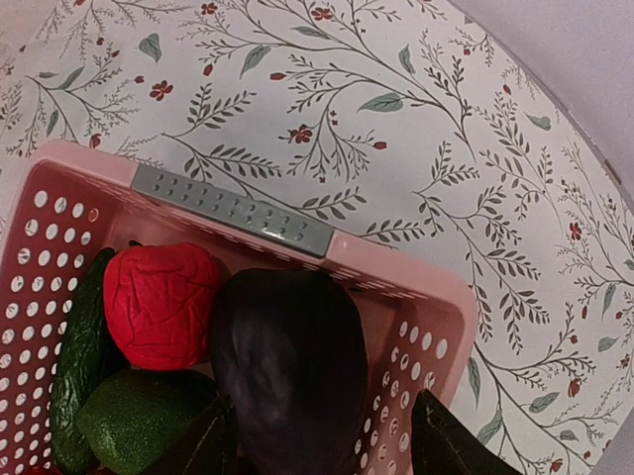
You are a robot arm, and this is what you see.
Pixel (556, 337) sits 20.3 centimetres from the camera.
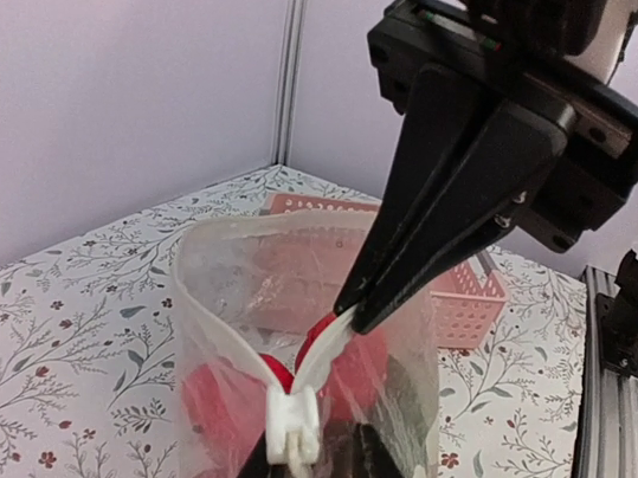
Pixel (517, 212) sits 12.4 centimetres from the camera.
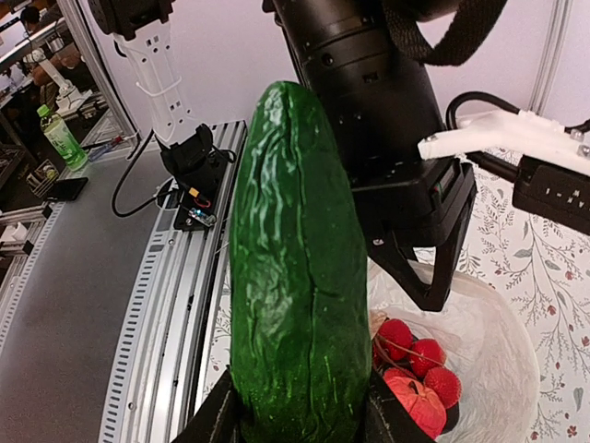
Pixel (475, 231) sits 43.0 centimetres from the camera.
